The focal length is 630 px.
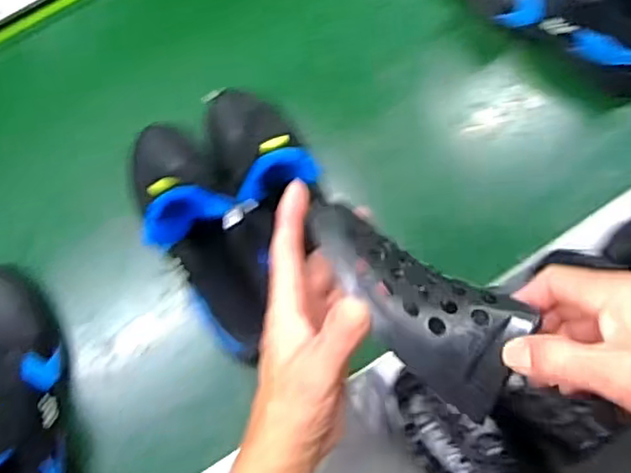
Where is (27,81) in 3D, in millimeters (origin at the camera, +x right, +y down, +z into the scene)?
(-352, -190, 714)

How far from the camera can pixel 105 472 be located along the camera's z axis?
0.690 m

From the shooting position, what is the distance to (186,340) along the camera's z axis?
2.358 ft

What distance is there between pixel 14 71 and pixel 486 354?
0.635 meters

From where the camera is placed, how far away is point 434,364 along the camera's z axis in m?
0.373

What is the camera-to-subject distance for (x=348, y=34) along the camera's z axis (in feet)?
2.590

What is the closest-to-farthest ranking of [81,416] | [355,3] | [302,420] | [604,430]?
[302,420] < [604,430] < [81,416] < [355,3]

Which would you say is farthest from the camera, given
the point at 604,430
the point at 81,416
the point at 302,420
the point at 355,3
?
the point at 355,3

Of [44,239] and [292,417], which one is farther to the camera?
[44,239]

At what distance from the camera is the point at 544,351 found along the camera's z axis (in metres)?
0.357

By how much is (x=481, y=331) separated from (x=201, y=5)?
55.6 cm

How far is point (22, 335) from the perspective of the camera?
2.127 feet

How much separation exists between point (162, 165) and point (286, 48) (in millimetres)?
234

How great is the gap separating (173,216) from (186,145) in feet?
0.541

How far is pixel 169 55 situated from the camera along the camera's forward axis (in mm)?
734

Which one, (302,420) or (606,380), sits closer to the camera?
(606,380)

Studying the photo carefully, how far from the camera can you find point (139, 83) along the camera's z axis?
720 mm

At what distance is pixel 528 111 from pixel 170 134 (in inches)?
17.19

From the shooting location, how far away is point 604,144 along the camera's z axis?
80.1cm

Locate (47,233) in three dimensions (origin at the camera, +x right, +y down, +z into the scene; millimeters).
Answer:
(-327, -6, 731)

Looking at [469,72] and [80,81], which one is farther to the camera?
[469,72]

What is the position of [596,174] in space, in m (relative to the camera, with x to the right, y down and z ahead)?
(0.325, -0.078, 0.774)

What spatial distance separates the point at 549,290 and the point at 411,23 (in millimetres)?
490
